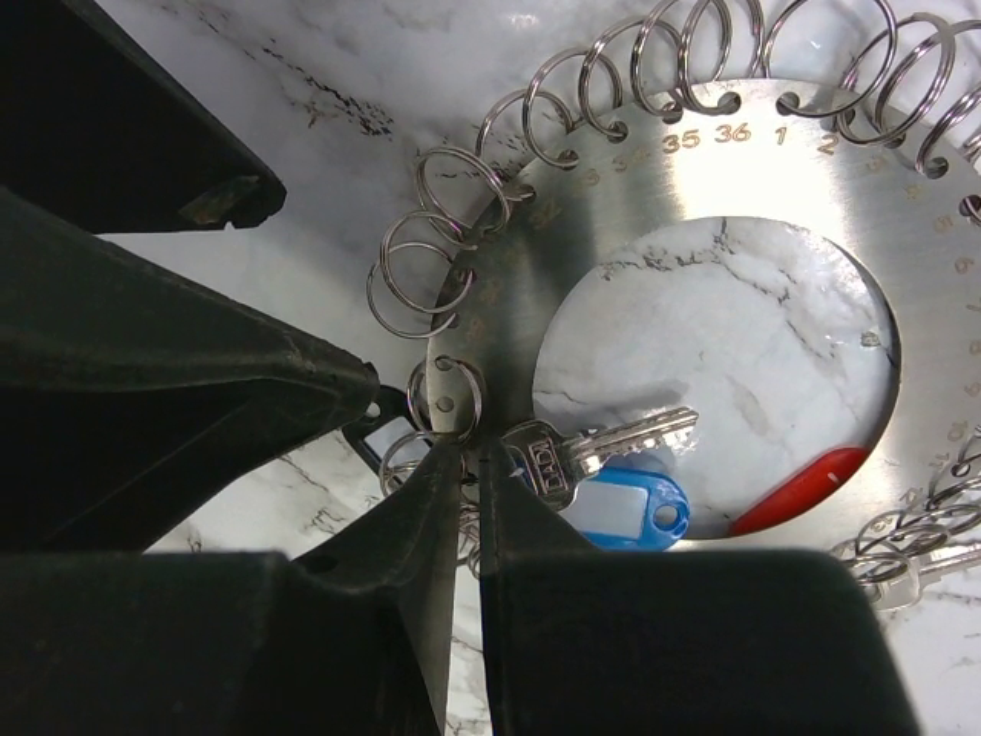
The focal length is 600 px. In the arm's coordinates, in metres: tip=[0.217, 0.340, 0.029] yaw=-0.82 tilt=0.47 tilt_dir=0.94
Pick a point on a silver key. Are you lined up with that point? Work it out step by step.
Silver key: at (557, 460)
Where the gripper would land: (473, 435)
Gap right in the picture ≈ 0.022 m
Gap up in the picture ≈ -0.006 m
Picture right, in the arm's axes = (cos(yaw), sin(yaw)) = (cos(-0.82), sin(-0.82)) = (0.682, -0.731)
Picture up, in the arm's axes = (-sin(yaw), cos(yaw)) = (0.731, 0.682)
Move = gap right × picture right + gap up × picture up = 0.022 × (0.682, -0.731) + (-0.006) × (0.731, 0.682) = (0.011, -0.020) m
Goal = tip + move = (0.217, 0.340) + (0.011, -0.020) = (0.228, 0.320) m
Length of the move = √(0.011² + (-0.020)²) = 0.023 m
Lined up (within 0.02 m)? 0.023 ≥ 0.02, so no
